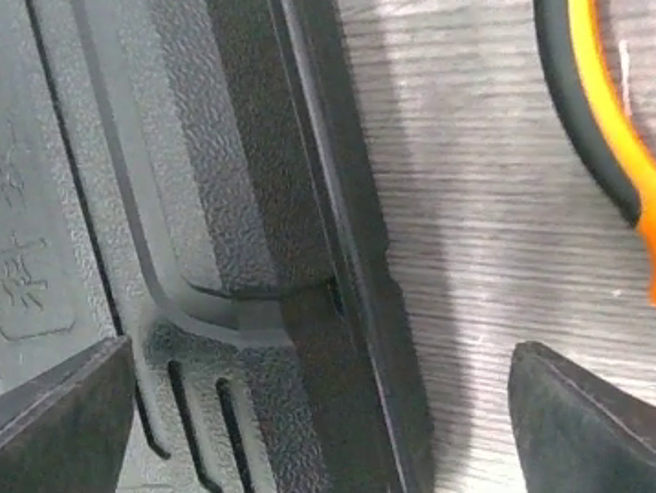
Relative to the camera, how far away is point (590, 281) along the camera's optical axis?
6.75 inches

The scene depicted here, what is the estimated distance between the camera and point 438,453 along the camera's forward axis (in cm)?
20.0

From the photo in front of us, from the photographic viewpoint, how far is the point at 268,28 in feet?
0.478

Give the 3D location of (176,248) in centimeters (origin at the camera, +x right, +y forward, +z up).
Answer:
(-3.0, 14.5, 0.0)

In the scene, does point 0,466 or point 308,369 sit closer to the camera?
point 0,466

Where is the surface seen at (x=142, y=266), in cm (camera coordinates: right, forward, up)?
(-3.9, 15.1, -0.4)

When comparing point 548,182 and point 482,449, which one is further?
point 482,449

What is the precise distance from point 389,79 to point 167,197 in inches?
2.87

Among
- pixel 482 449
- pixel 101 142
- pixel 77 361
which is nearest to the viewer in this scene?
pixel 77 361

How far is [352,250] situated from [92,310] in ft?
0.197

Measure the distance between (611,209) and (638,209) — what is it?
0.019 meters

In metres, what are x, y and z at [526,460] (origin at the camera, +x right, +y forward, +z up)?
(0.038, 0.136, -0.041)

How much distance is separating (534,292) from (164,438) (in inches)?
3.75

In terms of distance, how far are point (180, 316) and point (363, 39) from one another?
89 millimetres

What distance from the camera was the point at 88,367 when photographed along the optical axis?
0.409ft

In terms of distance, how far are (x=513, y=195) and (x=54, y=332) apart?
116 mm

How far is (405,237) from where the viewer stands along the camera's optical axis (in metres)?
0.194

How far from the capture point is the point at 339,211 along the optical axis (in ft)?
0.516

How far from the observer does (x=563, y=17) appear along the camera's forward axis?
0.148m

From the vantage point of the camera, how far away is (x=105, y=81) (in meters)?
0.148

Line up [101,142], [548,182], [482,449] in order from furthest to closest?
[482,449], [548,182], [101,142]

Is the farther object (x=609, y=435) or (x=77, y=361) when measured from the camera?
(x=77, y=361)

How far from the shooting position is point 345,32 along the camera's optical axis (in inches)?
7.56
